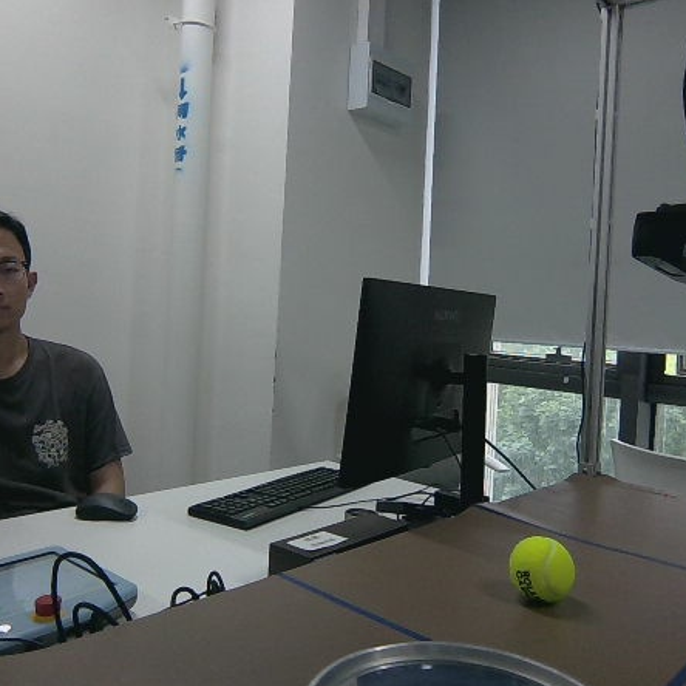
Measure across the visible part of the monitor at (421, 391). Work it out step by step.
True span ≈ 31.4 cm
Opposite edges: (412, 469), (434, 285)
Span in pixels = √((434 - 412)² + (469 - 285)²) = 185 px
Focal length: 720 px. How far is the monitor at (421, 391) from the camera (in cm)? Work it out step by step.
Distance = focal length · true span / span in pixels = 720 · 31.4 / 185 = 122.2 cm
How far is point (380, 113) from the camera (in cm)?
271.2
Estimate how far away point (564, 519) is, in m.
1.068
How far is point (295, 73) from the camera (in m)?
2.447
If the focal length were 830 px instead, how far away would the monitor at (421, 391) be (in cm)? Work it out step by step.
Distance = focal length · true span / span in pixels = 830 · 31.4 / 185 = 140.9 cm
